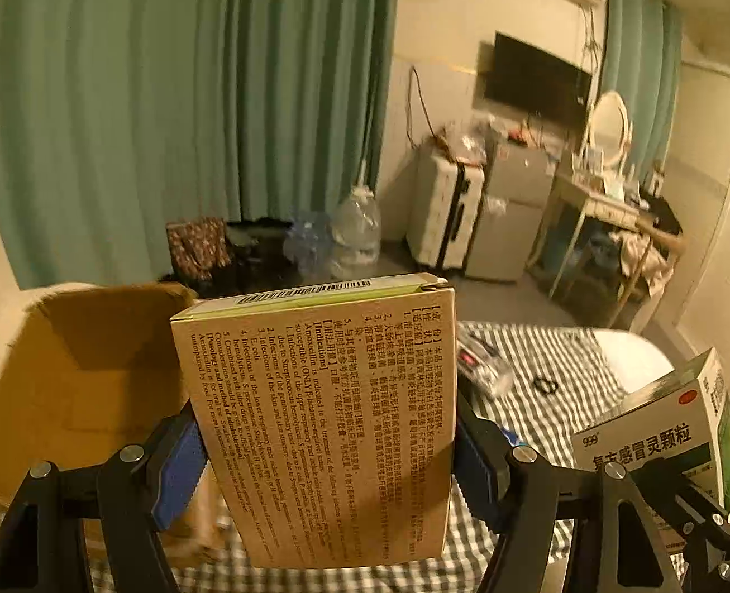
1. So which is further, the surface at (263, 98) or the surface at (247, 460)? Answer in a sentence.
The surface at (263, 98) is the farther one.
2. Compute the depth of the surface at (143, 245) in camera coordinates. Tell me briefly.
100.5 centimetres, roughly.
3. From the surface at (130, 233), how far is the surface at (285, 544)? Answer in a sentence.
It comes to 113.0 centimetres.
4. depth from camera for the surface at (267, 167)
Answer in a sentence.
I'd estimate 187.3 centimetres.
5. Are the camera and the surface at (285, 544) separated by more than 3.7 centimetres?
Yes
